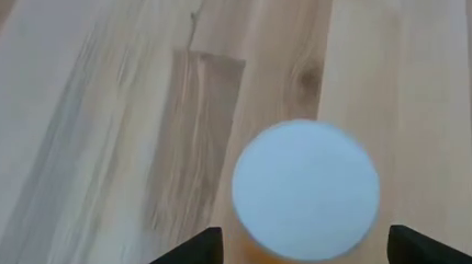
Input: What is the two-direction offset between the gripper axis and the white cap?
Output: left: 0.1 cm and up: 1.7 cm
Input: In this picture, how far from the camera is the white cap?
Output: 11.6 cm
